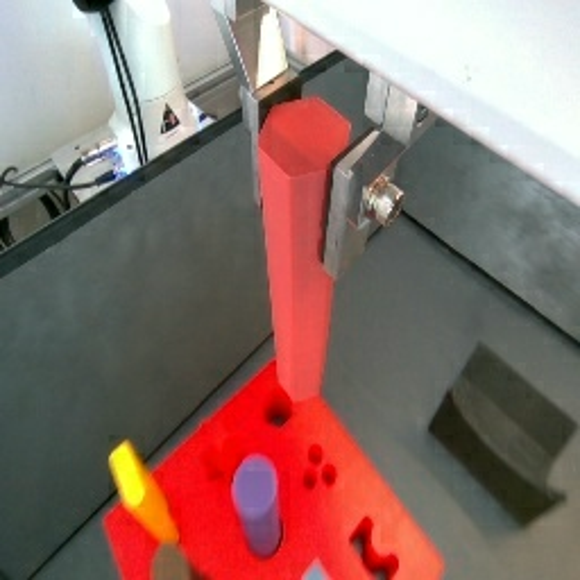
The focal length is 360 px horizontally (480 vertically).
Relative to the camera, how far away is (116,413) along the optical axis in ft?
1.309

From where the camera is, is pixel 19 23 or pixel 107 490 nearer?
pixel 107 490

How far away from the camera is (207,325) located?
45.2cm

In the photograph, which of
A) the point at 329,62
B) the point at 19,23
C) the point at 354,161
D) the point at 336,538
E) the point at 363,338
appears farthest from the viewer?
the point at 19,23

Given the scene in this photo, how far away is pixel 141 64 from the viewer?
509 millimetres

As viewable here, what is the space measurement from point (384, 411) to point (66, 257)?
392 millimetres

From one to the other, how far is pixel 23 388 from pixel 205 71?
0.842 metres

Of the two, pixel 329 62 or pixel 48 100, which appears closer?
pixel 329 62

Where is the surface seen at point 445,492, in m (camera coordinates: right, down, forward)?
(0.183, 0.170, 0.397)

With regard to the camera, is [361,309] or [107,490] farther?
[361,309]

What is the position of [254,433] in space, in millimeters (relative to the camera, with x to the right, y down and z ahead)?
(-30, 115, 383)

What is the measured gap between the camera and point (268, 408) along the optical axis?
418mm

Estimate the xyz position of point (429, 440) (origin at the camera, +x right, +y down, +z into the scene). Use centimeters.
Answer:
(17.7, 13.5, 42.7)

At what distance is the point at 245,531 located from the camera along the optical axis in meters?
0.284

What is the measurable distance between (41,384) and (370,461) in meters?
0.365

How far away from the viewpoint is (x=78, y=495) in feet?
1.247

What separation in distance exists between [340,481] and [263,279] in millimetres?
223

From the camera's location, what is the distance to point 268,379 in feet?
1.360

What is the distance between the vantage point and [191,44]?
94.0 cm

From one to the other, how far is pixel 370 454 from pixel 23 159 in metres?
0.874

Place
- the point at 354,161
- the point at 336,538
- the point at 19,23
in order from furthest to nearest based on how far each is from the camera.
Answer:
the point at 19,23 → the point at 336,538 → the point at 354,161

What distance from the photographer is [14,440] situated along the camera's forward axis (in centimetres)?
35.2

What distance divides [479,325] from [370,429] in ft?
0.688
